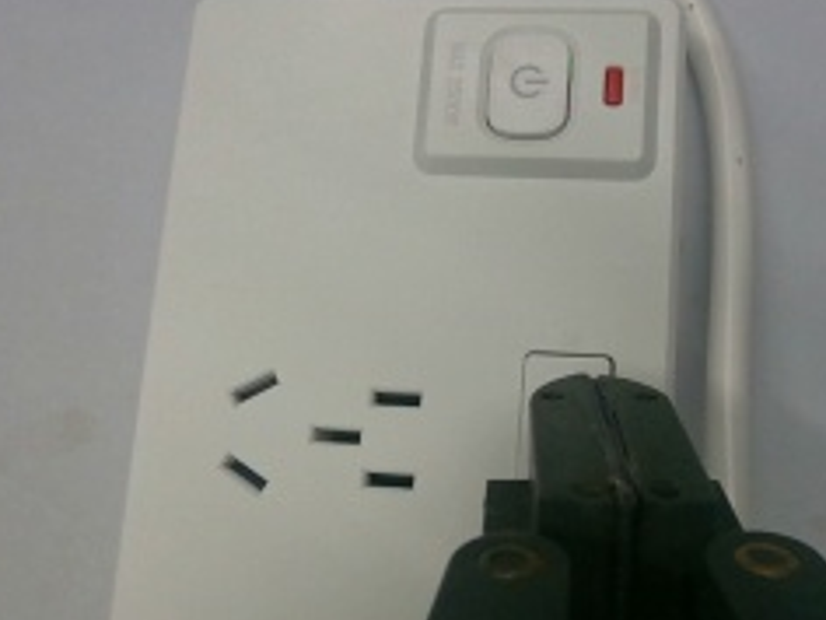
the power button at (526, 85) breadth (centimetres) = 1.4
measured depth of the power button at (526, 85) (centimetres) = 12.2
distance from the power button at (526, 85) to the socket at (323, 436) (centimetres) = 6.5
